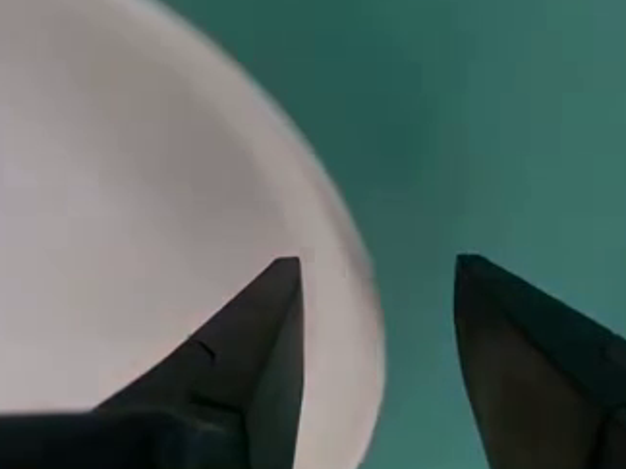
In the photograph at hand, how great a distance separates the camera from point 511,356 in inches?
3.17

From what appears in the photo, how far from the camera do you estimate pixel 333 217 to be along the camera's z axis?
0.436 ft

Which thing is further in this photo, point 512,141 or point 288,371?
point 512,141

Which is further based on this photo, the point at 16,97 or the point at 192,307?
the point at 192,307

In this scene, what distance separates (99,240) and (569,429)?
0.104 metres

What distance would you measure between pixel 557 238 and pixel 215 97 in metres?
0.087

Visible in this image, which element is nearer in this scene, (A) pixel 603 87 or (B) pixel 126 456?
(B) pixel 126 456

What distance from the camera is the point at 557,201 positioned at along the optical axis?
14.3cm

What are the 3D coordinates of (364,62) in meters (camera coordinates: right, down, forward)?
(0.010, -0.033, 0.120)

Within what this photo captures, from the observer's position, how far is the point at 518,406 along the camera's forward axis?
0.262ft

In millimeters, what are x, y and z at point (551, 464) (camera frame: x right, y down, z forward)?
(27, 26, 72)

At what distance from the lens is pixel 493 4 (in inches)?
4.55

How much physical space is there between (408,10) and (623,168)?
0.208 ft

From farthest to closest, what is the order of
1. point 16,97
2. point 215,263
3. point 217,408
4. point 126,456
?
point 215,263
point 16,97
point 217,408
point 126,456

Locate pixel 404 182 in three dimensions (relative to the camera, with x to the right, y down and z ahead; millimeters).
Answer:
(20, -11, 136)

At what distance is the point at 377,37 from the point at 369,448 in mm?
123

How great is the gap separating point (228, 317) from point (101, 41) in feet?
0.205

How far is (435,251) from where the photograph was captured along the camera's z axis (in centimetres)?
14.8

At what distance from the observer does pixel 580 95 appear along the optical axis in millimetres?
128

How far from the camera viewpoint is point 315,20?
114 millimetres

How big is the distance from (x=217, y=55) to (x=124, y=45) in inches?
0.67

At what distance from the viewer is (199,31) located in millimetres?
114

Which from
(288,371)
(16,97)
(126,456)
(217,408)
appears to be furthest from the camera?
(16,97)
